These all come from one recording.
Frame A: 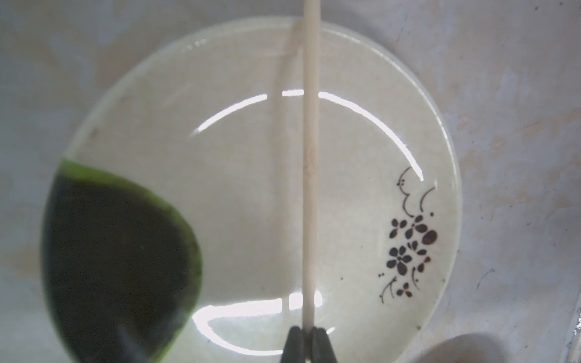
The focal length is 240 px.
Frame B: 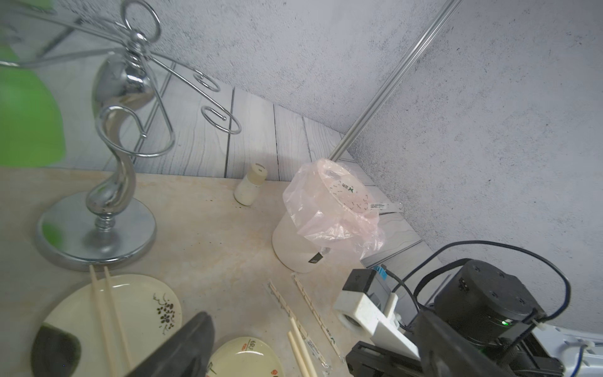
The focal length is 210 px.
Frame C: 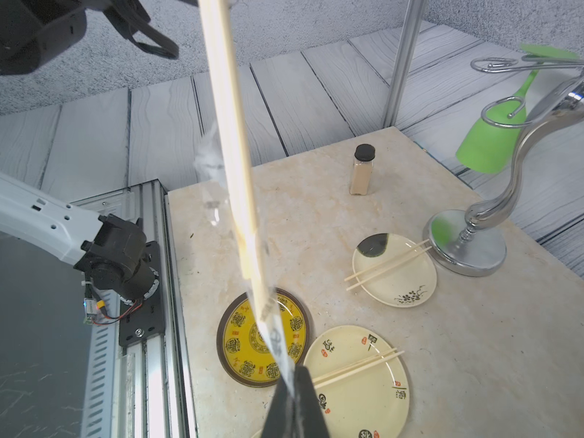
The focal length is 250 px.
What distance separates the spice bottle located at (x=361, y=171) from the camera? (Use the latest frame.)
about 545 mm
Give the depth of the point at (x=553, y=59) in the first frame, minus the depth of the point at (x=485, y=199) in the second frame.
-496 mm
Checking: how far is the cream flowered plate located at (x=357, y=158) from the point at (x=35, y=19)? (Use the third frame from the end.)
about 106 mm
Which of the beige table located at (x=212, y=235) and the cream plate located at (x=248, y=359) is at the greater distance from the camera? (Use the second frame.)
the beige table
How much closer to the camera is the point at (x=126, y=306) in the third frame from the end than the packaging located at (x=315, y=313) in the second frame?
435 mm
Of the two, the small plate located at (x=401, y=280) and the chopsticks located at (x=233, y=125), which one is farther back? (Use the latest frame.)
the small plate
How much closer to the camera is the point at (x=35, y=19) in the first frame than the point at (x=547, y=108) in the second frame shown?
468 mm
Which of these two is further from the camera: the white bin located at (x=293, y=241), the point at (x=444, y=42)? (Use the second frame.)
the point at (x=444, y=42)
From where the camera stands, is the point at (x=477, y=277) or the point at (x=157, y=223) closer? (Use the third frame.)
the point at (x=477, y=277)
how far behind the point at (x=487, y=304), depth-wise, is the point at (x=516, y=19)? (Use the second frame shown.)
about 392 mm
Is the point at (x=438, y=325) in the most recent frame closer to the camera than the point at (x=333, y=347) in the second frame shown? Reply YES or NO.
YES
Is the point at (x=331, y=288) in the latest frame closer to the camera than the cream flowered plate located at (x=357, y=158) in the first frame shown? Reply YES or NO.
NO
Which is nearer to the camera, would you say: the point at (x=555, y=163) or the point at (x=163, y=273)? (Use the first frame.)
the point at (x=163, y=273)
